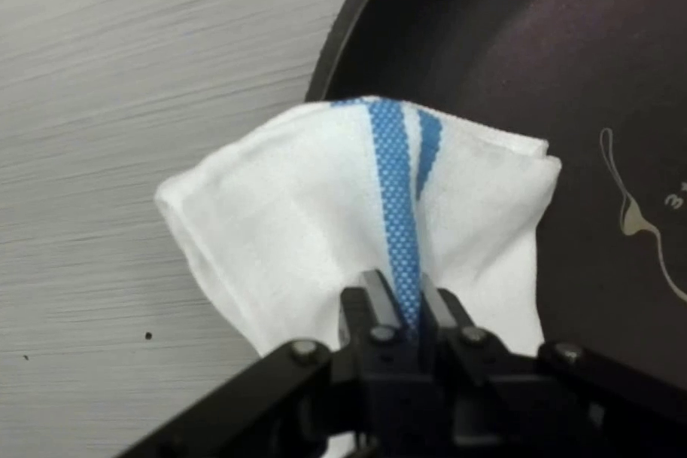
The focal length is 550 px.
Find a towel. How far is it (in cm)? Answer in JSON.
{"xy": [369, 182], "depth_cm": 15.5}
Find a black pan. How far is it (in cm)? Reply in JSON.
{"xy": [613, 65], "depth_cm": 19.4}
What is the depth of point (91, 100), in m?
0.272
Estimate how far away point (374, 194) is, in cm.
15.5
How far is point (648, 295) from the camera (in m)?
0.208
